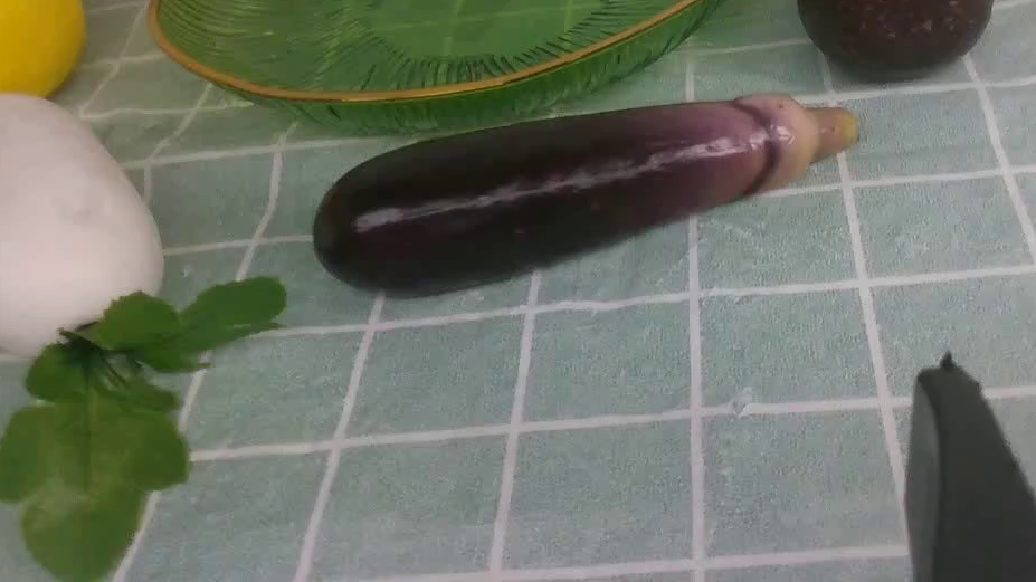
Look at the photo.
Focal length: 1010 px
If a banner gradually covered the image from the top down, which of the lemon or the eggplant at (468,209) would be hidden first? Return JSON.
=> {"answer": "the lemon"}
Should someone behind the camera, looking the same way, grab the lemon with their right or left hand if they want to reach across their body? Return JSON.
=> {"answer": "right"}
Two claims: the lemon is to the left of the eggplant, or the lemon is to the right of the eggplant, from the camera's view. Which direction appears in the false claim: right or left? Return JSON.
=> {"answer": "right"}
